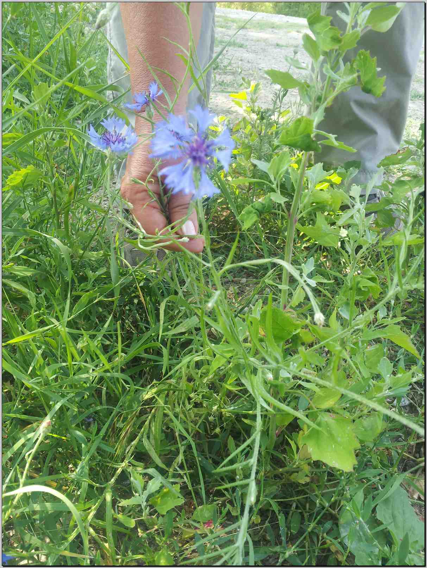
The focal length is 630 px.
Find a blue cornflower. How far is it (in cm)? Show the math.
Position in the image: (190, 153)
Edge pixels: (181, 117), (199, 198)
Size in the image = sqrt((199 - 181)^2 + (198 - 117)^2) = 83 px
Actual size: about 4.2 cm
Distance = focal length * actual size / size in the image = 630 * 4.2 / 83 = 31.9 cm
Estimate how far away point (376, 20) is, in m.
0.331
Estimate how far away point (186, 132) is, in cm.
32.7
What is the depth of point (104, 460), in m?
0.417
